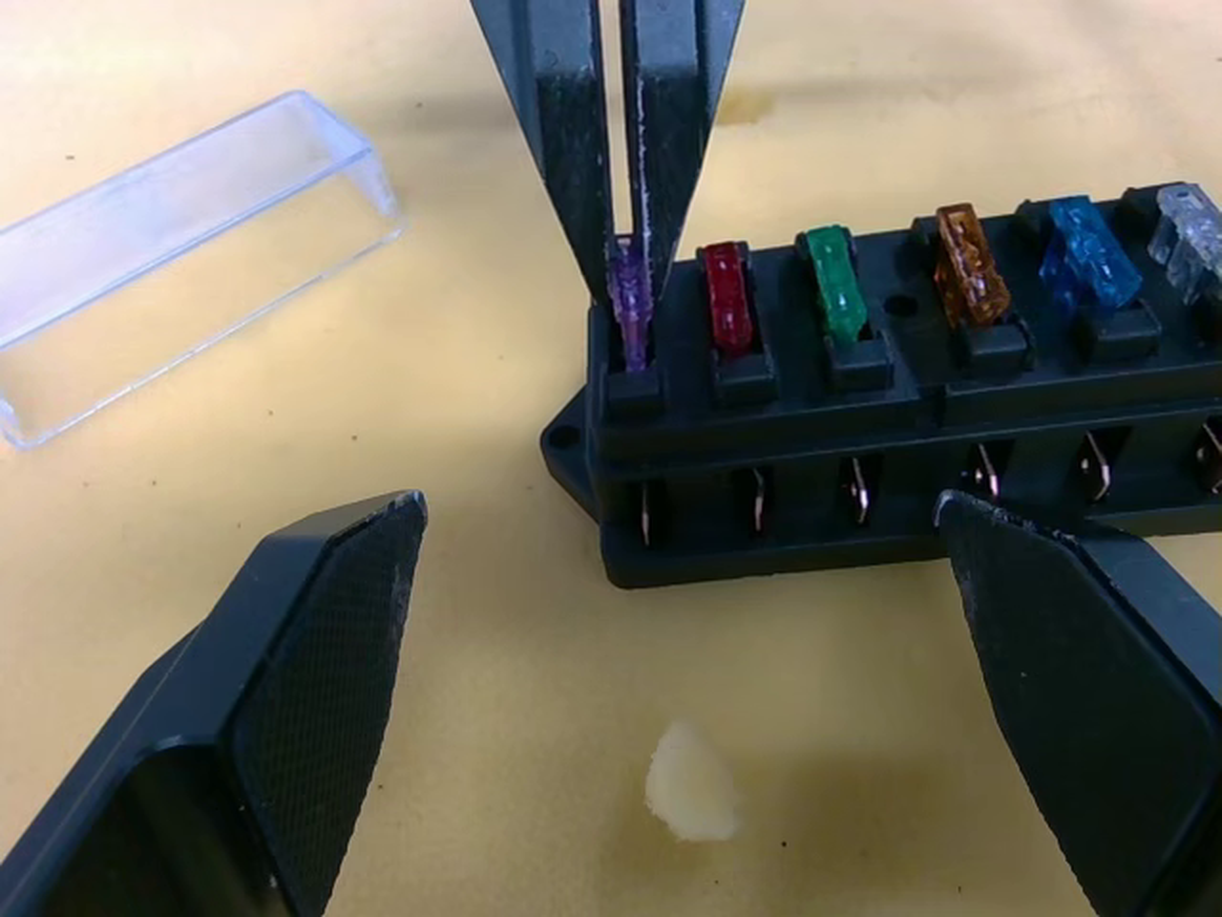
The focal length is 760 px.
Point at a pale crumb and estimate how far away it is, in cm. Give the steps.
Pixel: (690, 784)
Edge pixels: (655, 751), (736, 832)
Span in pixels = √((736 − 655)² + (832 − 751)²) = 115 px
True span ≈ 1.4 cm
Depth = focal length × true span / span in pixels = 760 × 1.4 / 115 = 9.3 cm
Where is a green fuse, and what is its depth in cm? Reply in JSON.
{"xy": [842, 304], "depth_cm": 10.2}
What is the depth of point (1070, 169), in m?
0.16
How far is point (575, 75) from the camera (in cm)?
9.0
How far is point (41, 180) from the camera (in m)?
0.20
